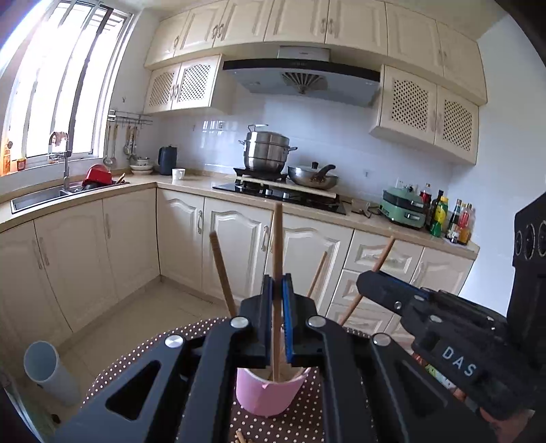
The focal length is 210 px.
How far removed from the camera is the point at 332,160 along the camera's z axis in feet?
4.715

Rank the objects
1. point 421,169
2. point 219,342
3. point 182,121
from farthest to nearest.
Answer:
1. point 182,121
2. point 421,169
3. point 219,342

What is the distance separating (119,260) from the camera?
38.85 inches

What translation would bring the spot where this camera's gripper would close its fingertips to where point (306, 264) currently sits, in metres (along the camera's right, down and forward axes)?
(0.166, 0.154, 0.955)

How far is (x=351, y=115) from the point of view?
130.5cm

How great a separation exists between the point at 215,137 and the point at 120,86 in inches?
38.32

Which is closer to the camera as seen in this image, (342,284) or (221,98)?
(342,284)

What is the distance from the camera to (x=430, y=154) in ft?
3.937

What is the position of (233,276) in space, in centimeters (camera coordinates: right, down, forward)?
(-24.3, 28.7, 122.2)

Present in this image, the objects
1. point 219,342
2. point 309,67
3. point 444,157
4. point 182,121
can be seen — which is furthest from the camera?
point 182,121

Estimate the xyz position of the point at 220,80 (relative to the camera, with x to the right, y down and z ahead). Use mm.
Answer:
(-388, -1070, 1201)

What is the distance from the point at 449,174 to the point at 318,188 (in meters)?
1.176

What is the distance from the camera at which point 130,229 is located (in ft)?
3.396

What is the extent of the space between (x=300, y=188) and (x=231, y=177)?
0.653m

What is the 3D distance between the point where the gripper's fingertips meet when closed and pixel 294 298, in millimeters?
36

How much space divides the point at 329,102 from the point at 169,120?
1.440 meters

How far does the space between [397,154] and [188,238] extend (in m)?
1.569

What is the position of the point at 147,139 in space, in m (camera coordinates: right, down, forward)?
(-1.126, -0.793, 1.496)

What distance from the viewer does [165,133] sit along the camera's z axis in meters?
1.667

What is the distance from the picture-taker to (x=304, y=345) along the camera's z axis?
0.068m

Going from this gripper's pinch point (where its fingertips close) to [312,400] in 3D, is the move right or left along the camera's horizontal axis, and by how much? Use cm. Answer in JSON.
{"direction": "right", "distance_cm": 5.7}

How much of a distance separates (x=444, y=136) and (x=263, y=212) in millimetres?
1243

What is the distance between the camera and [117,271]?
3.223 feet

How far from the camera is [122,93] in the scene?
3.468 ft

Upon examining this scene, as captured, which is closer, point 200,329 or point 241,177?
point 200,329

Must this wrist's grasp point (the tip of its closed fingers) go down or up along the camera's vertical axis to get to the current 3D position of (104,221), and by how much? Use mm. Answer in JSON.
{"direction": "up", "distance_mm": 75}

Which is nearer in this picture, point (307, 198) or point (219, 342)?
point (219, 342)
